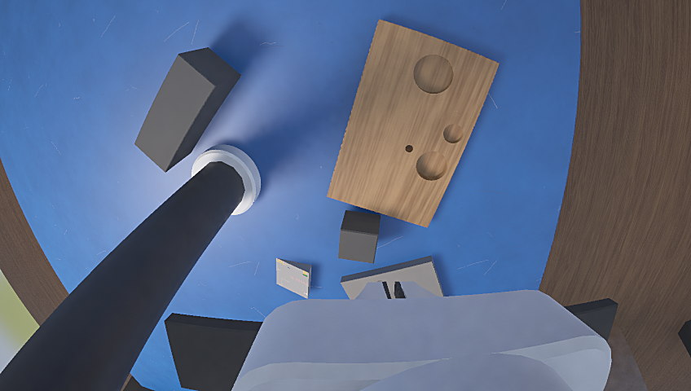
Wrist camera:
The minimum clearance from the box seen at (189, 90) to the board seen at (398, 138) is 12.7 centimeters.
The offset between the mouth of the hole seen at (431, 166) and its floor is 1.0 centimeters.
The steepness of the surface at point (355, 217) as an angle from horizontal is 90°.
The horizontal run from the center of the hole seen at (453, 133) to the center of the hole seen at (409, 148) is 4.9 centimeters.
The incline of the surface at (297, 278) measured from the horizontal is 18°.
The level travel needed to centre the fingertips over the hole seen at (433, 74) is 6.4 centimeters.
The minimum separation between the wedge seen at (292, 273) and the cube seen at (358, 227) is 6.8 centimeters.
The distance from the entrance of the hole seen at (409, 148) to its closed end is 1.0 centimeters.
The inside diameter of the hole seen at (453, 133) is 2.1 centimeters.
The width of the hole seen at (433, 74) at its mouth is 3.9 centimeters.
